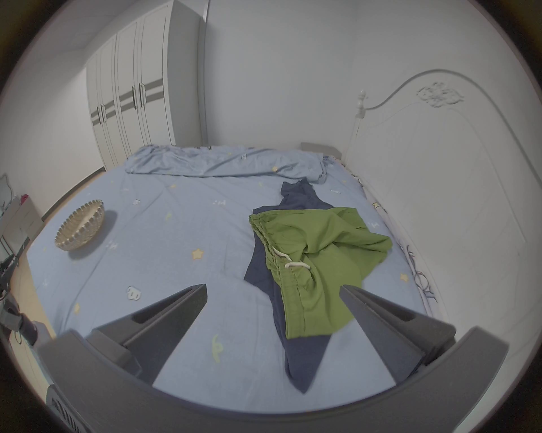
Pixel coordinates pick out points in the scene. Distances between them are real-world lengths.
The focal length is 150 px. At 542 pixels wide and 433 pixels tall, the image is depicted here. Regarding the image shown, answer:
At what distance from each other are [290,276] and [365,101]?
1.135 meters

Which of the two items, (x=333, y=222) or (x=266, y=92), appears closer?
(x=333, y=222)

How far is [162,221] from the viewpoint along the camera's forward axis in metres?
0.433

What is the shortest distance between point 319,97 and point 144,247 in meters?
1.774

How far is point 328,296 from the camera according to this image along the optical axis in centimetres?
28.4

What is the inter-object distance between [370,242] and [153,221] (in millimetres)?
705

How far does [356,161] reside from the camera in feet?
2.874

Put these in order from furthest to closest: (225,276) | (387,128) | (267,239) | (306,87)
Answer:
(306,87) → (387,128) → (267,239) → (225,276)

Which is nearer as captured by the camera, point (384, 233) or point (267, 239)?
point (267, 239)

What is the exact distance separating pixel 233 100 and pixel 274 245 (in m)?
1.637

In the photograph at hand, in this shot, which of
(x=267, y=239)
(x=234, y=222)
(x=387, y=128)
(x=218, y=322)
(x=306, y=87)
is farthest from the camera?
(x=306, y=87)

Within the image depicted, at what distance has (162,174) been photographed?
709mm

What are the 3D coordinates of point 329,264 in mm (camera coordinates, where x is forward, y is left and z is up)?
(341, -145, -120)

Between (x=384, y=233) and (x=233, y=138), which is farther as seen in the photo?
(x=233, y=138)

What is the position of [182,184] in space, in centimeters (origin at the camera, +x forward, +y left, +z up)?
(62.5, 41.9, 15.4)

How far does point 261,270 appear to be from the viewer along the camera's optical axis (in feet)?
1.115

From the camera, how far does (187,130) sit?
124.3cm

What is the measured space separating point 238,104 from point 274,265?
1660 millimetres

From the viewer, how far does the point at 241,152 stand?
81.0 centimetres

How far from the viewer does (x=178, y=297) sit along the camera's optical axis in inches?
2.51

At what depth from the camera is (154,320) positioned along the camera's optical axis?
43mm

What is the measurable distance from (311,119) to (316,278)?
5.184 feet

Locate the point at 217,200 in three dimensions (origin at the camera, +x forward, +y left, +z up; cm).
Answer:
(54.7, 20.8, 6.4)
